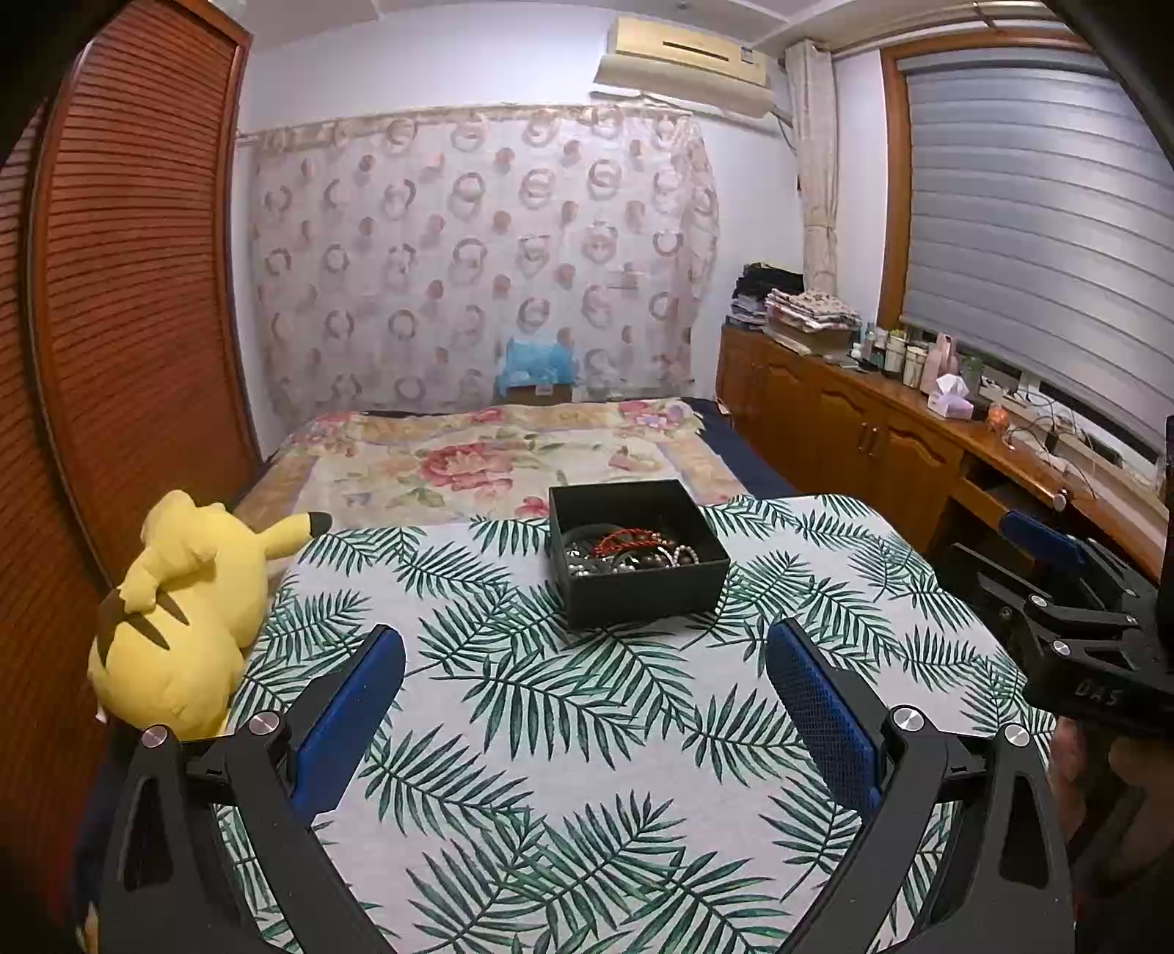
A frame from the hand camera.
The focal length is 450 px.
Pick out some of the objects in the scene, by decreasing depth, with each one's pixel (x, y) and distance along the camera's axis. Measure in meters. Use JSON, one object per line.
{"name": "wooden cabinet", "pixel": [787, 430], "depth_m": 1.811}
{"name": "patterned curtain", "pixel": [435, 260], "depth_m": 1.773}
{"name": "folded clothes stack", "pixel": [808, 311], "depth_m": 1.565}
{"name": "wooden cabinet", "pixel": [844, 419], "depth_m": 1.452}
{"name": "wooden cabinet", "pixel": [915, 468], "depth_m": 1.145}
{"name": "floral bedspread", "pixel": [361, 470], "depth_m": 1.143}
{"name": "tissue box", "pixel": [950, 406], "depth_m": 1.048}
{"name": "black box", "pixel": [665, 506], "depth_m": 0.445}
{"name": "red bead bracelet", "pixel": [621, 541], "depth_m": 0.416}
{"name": "floral bedspread", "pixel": [529, 782], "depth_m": 0.235}

